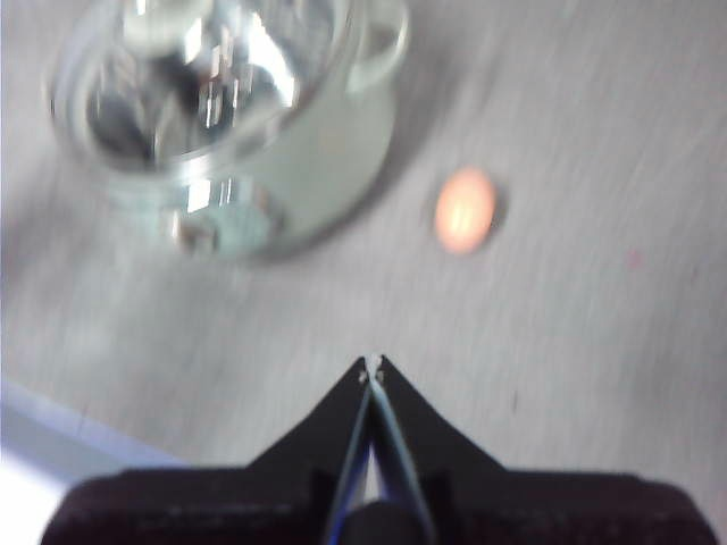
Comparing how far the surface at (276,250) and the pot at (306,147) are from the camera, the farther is the surface at (276,250).
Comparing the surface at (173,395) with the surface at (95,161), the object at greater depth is the surface at (173,395).
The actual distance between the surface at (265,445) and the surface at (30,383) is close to nine inches.
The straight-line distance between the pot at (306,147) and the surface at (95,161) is six inches.
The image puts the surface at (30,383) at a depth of eighteen inches.
